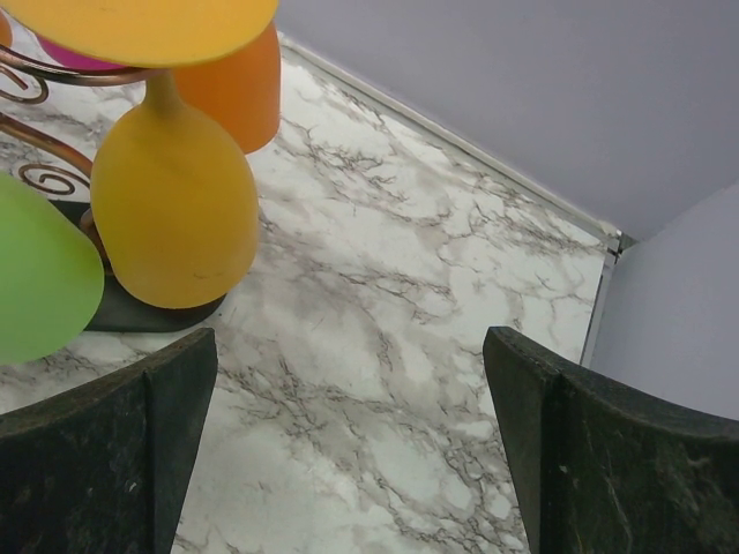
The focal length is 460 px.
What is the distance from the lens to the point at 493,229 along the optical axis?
22.10 inches

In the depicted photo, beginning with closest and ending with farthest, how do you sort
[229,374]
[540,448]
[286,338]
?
[540,448] < [229,374] < [286,338]

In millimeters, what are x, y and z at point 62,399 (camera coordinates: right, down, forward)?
(-60, 24, 88)

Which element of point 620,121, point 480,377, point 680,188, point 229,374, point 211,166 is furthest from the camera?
point 680,188

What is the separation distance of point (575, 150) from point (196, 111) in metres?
0.506

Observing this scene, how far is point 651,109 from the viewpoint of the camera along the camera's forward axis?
48.2 cm

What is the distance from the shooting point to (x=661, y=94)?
466mm

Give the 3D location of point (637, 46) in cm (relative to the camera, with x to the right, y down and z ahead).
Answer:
(26.2, -22.9, 44.1)

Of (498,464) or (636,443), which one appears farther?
(498,464)

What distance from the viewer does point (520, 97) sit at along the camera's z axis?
0.537 m

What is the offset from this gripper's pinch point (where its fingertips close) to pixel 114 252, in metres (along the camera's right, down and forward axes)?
(-0.118, -0.031, 0.070)

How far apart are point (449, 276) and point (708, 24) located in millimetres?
331

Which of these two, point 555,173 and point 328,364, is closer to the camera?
point 328,364

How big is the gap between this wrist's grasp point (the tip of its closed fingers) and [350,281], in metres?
0.334

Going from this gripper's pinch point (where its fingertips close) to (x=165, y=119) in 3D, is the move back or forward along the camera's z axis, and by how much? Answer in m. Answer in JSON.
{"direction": "forward", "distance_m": 0.023}

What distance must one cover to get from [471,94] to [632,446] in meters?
0.562

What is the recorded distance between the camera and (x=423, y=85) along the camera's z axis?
0.582 metres

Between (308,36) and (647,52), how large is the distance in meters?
0.399

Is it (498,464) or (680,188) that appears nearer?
(498,464)

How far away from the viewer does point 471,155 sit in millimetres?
606

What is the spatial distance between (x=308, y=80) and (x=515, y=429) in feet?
1.831

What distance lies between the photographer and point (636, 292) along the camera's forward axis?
56.6 cm

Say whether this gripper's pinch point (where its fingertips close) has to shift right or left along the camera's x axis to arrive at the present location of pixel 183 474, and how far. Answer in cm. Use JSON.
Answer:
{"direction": "left", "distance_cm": 4.3}

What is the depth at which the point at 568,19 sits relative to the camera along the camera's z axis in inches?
17.65

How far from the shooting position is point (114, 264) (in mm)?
232

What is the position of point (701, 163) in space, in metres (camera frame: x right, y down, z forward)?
(0.371, -0.130, 0.505)

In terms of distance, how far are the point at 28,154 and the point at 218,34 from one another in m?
0.443
